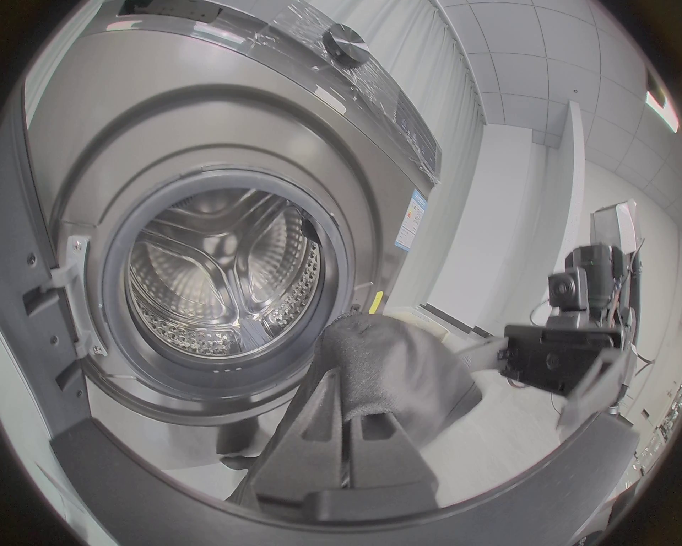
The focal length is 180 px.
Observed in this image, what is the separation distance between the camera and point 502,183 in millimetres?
1736

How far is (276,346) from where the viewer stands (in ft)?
1.094

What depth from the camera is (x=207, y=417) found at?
20.6 cm

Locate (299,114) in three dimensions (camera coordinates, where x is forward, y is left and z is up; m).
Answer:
(0.147, 0.041, 0.157)

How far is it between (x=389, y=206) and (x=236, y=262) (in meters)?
0.382

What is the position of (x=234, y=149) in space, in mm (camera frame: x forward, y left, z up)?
(135, 97, 111)

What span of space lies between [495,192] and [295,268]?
264.0 centimetres

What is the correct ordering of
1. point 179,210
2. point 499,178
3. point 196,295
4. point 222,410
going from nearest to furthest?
point 222,410, point 179,210, point 196,295, point 499,178

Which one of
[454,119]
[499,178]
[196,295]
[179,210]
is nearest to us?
[179,210]

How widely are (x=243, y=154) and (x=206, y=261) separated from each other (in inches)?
13.85

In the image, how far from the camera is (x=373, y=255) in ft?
1.014

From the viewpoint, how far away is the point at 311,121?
157 millimetres

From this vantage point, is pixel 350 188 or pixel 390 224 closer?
pixel 350 188

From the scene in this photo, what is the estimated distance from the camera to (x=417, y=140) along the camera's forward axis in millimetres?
249

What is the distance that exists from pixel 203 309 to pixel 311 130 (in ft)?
1.637

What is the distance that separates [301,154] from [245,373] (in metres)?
0.341

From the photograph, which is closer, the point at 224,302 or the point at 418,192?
the point at 418,192

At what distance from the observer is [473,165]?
73.12 inches

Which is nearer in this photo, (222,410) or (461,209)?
(222,410)

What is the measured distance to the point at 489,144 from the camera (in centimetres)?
176.9

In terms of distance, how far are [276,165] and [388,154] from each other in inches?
6.25

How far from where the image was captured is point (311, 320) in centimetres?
33.6

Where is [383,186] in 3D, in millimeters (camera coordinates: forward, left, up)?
(252, -62, 125)
